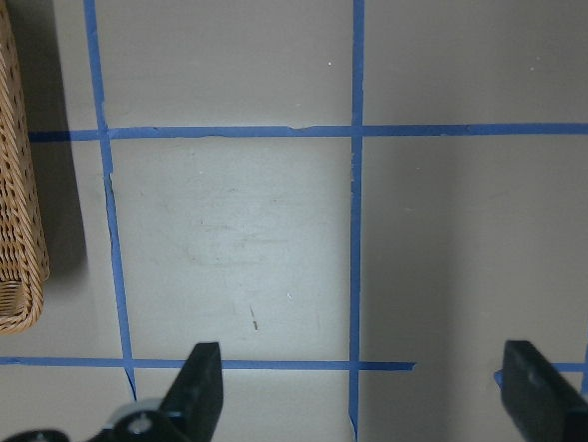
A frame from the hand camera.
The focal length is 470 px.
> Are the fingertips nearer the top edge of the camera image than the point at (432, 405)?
yes
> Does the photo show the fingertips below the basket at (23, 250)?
yes
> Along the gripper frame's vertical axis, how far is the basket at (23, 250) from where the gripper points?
down: 2.2 centimetres
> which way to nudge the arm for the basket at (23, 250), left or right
left
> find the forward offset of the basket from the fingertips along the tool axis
23.8 centimetres
